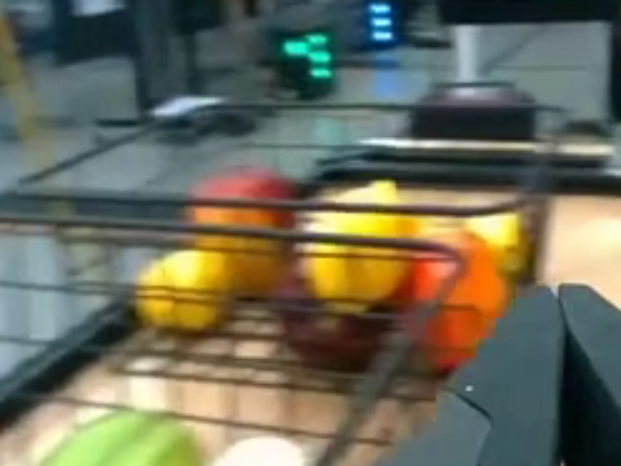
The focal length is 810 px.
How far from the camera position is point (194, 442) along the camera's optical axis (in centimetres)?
33.6

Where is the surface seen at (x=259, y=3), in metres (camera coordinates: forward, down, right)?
(4.765, -1.318, -0.278)

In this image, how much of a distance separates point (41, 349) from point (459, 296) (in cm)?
25.2

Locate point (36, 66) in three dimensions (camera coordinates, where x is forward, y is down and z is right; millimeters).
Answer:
(5155, -988, -1572)

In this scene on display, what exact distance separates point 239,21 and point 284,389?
443.4cm

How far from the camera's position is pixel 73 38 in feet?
17.05

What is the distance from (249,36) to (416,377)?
4458 millimetres

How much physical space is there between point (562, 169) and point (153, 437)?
57.4 cm

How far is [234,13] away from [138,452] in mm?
4589

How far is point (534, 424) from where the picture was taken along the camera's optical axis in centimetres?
6.7

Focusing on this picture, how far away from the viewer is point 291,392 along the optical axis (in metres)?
0.49

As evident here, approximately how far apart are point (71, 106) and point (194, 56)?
2.312 ft

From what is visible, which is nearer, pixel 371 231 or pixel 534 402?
pixel 534 402

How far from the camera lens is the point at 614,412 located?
0.239 ft

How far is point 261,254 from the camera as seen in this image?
53.5cm

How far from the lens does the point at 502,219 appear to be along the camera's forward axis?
47.7 centimetres

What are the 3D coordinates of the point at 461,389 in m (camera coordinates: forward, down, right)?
(0.076, 0.015, 0.014)

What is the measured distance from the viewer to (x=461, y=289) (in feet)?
1.46

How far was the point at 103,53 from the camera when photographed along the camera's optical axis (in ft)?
17.25
